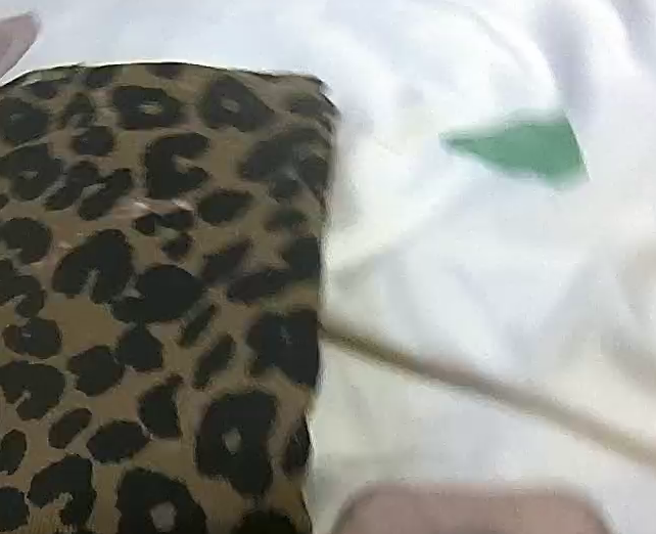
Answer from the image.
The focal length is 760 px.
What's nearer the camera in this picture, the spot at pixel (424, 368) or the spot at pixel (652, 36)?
spot at pixel (424, 368)
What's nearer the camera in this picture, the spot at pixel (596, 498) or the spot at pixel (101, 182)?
spot at pixel (596, 498)
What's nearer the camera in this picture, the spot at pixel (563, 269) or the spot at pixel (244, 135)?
spot at pixel (563, 269)
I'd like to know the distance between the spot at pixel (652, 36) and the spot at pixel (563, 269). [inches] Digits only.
5.0
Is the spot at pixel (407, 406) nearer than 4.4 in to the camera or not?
No
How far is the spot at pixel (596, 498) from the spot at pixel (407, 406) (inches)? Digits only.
2.3
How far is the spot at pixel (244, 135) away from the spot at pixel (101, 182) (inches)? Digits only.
2.1
